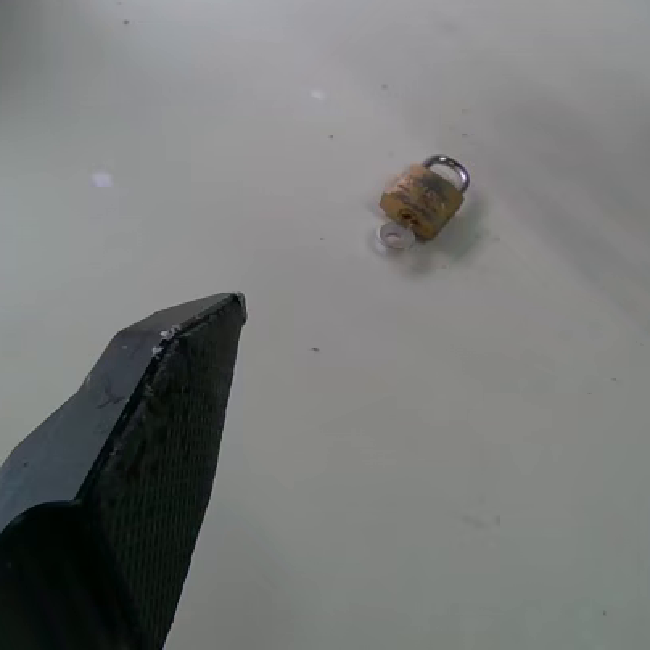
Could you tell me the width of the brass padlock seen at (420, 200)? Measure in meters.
0.023 m
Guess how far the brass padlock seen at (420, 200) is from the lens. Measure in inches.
8.8 in
